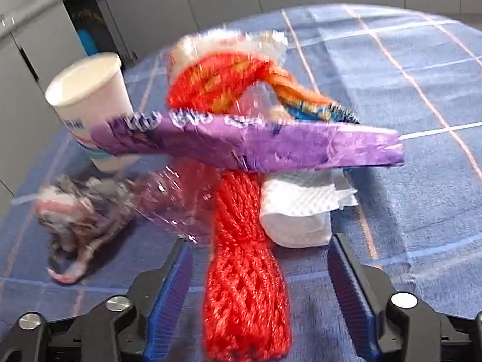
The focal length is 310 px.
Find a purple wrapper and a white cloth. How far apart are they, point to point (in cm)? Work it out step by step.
Purple wrapper: at (224, 142), depth ≈ 17.0 cm
White cloth: at (298, 203), depth ≈ 15.6 cm
Gap across the image ≈ 5.0 cm
Depth gap = 17.0 - 15.6 = 1.4 cm
Straight-line distance = √(gap across the image² + depth gap²) = √(5.0² + 1.4²) = 5.2 cm
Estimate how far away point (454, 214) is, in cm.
15.7
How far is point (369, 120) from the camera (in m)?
0.23
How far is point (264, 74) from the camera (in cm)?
20.1
